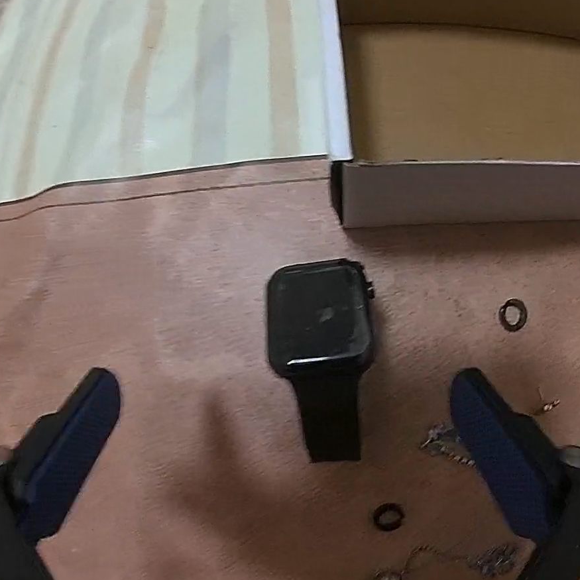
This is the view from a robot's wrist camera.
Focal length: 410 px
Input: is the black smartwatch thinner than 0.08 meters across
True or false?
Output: true
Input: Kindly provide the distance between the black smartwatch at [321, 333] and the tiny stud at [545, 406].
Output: ~0.117 meters
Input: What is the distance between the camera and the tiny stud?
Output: ~0.144 meters
